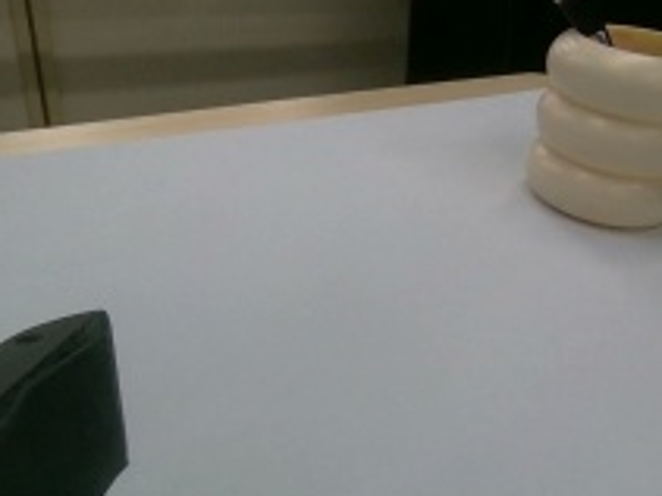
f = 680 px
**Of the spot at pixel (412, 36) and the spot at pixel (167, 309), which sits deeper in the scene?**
The spot at pixel (412, 36)

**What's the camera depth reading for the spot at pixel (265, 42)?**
1.694 m

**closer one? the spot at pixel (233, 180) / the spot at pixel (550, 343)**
The spot at pixel (550, 343)

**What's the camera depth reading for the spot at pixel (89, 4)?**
1.467 m

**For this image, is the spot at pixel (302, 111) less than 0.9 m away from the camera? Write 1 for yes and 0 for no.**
1

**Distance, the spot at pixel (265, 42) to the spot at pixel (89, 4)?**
0.407 m

